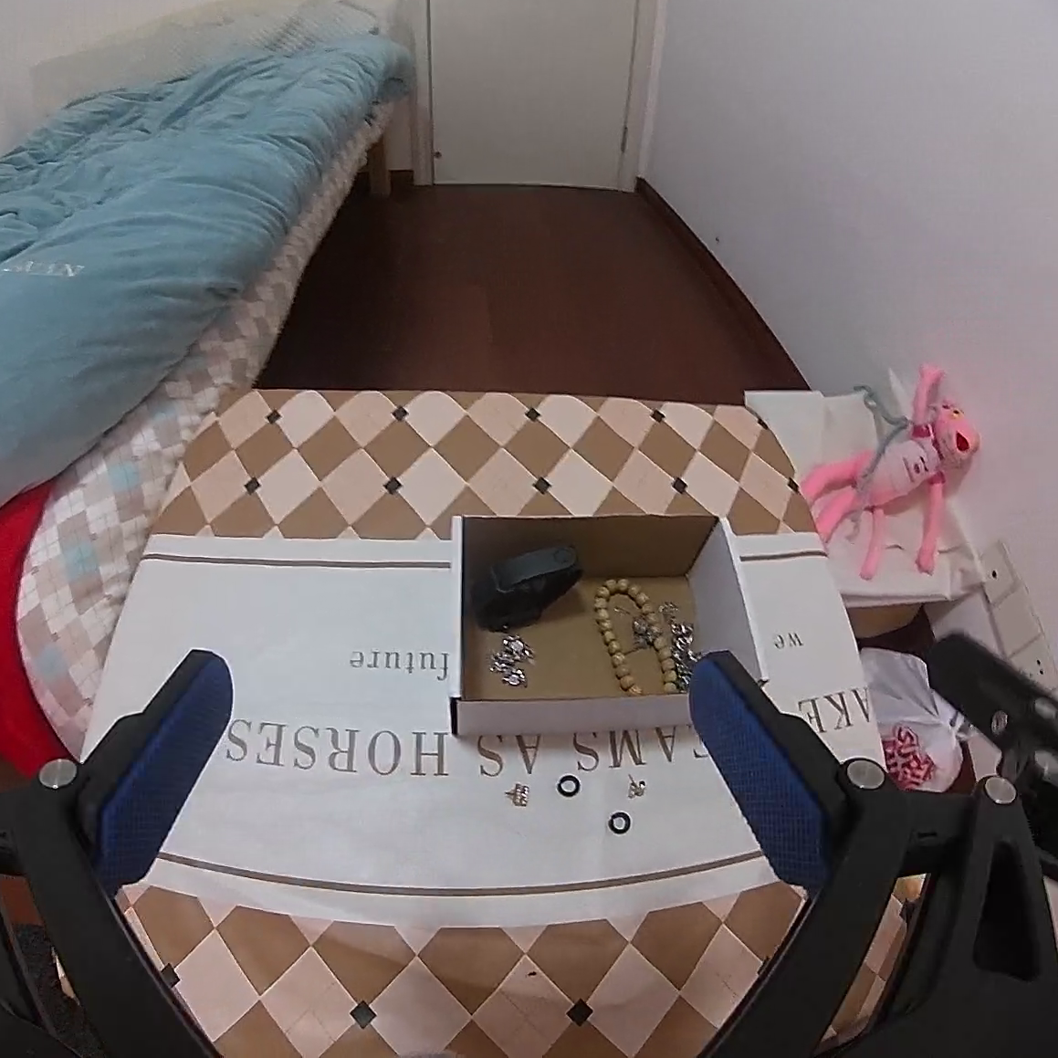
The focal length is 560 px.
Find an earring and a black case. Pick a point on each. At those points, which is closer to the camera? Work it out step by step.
Earring: pixel (635, 787), depth: about 29.6 cm
Black case: pixel (527, 581), depth: about 33.9 cm
Depths: 29.6 < 33.9
Answer: earring
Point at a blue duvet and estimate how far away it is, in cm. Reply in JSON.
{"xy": [23, 299], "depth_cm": 36.1}
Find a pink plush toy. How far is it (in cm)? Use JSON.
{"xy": [901, 466], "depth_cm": 68.5}
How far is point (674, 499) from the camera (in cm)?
44.1
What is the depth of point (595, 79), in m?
1.689
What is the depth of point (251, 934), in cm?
23.3
